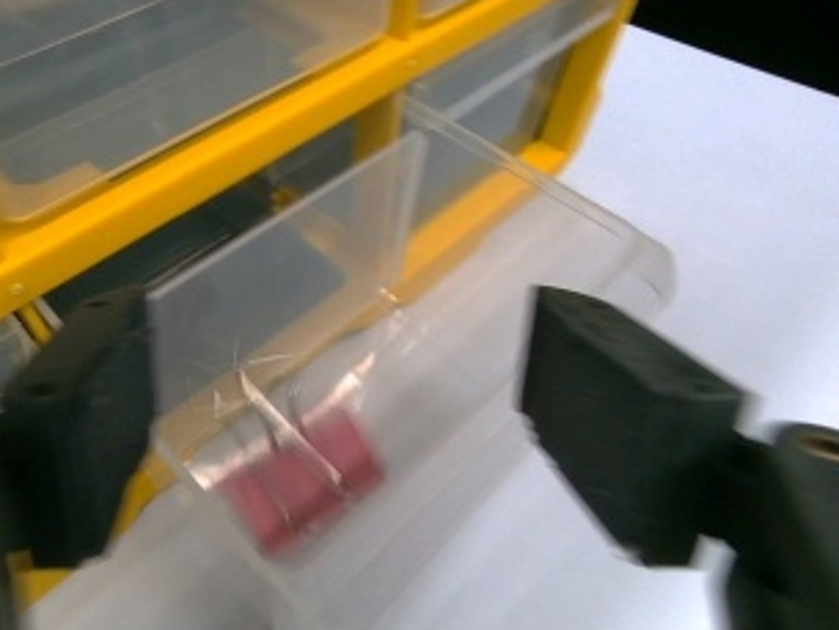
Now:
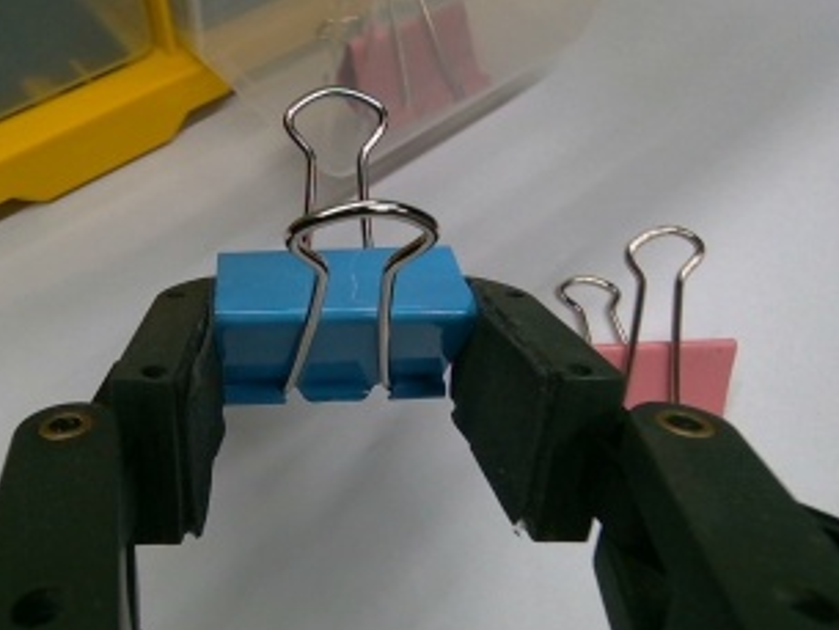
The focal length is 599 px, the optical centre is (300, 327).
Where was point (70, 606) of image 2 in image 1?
on the gripper
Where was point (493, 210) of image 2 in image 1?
[456, 601]
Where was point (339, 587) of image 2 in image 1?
out of view
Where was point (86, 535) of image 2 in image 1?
on the gripper
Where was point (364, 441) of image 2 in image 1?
out of view
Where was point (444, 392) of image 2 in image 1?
on the gripper
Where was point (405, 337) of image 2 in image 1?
out of view
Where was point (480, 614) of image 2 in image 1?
out of view
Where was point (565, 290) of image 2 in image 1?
out of view
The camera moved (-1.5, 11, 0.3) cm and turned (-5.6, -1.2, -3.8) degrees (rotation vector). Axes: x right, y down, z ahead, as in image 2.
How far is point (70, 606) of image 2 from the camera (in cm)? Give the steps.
Same point in image 1: it moves with the camera, so can't triangulate
Depth ~ 4.7 cm
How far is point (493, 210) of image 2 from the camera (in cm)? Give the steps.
Same point in image 1: (456, 601)
Lens distortion: small
Without the rotation = (456, 601) rotated by (5.6, 1.2, 3.8) degrees = (447, 544)
Disparity in y = 544 - 210 = 334 px
Pixels from centre = 544 - 327 = 217 px
Depth = (focal length * move down - pixels from centre * move ahead) / disparity = (599 * 11 - 217 * 0.3) / 334 = (6589 - 65.1) / 334 = 6523.9 / 334 = 19.5 cm
